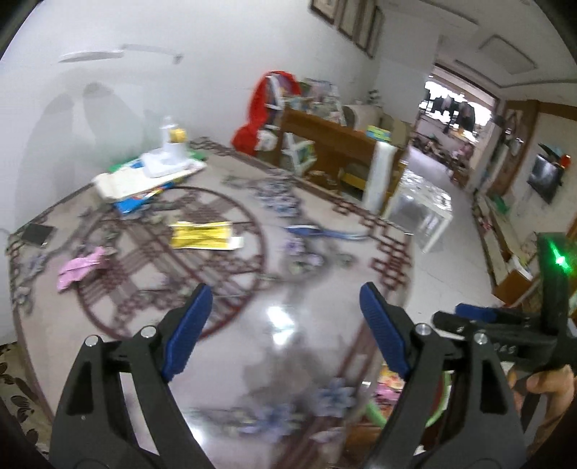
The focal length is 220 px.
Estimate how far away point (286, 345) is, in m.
0.302
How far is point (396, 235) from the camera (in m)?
0.555
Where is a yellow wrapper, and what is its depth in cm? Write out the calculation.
Location: (201, 235)
Opposite edges: (206, 250), (207, 222)
Size in the image = sqrt((207 - 206)^2 + (250 - 222)^2) = 28 px
True size: about 5.3 cm
Distance = focal length * true size / size in the image = 220 * 5.3 / 28 = 41.6 cm
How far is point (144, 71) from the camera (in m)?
0.484
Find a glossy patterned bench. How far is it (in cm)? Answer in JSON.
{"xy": [288, 325], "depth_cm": 32.8}
